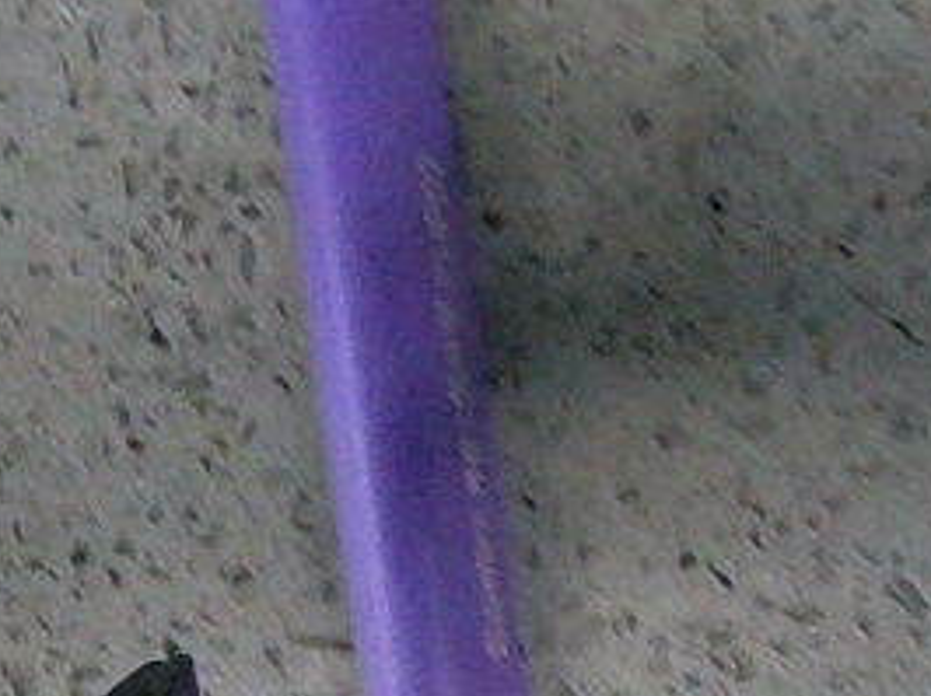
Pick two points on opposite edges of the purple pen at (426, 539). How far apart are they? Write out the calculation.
Actual span ≈ 1.4 cm
Edge pixels: (340, 552), (503, 528)
Span in the image = sqrt((503 - 340)^2 + (552 - 528)^2) = 165 px
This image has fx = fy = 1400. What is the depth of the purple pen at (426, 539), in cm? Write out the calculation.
Distance from the camera = focal length * actual span / span in the image = 1400 * 1.4 / 165 = 11.9 cm
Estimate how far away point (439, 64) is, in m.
0.12
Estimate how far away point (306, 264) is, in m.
0.12
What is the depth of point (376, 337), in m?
0.12
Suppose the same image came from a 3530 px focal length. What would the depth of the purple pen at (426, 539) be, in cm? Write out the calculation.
Distance from the camera = focal length * actual span / span in the image = 3530 * 1.4 / 165 = 30.0 cm
